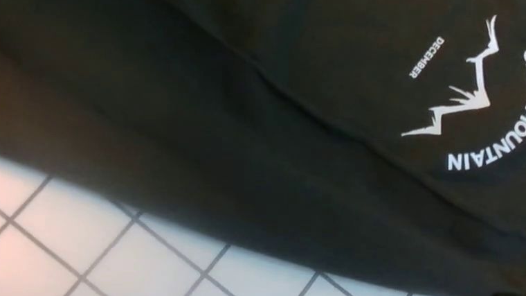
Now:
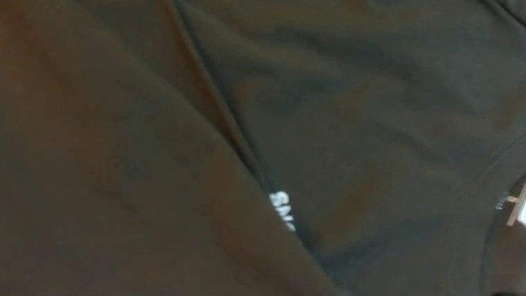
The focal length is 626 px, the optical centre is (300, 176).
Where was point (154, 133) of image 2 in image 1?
out of view
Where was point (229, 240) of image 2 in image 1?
[493, 84]
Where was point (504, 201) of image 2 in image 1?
out of view
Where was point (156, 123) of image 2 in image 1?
out of view
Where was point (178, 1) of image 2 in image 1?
out of view
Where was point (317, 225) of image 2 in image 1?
out of view
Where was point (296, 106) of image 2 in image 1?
out of view
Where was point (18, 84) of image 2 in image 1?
out of view
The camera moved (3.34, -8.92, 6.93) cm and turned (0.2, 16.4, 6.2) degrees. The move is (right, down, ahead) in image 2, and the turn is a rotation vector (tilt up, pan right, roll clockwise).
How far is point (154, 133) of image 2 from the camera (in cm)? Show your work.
In image 1: out of view, so can't triangulate
Estimated depth ≈ 30.6 cm
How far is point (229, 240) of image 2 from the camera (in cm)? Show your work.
In image 1: (493, 84)
Lens distortion: small
Corrected for the turn = (493, 84) rotated by (-0.2, -16.4, -6.2) degrees = (298, 80)
Parallax in y = 80 - 240 = -160 px
Pixels from centre = 80 - 176 = -96 px
Depth = (focal length · move down - pixels from centre · move ahead) / parallax = (626 · (-8.92) - (-96) · 6.93) / (-160) = (-5583.92 - (-665.28)) / (-160) = -4918.64 / (-160) = 30.7 cm
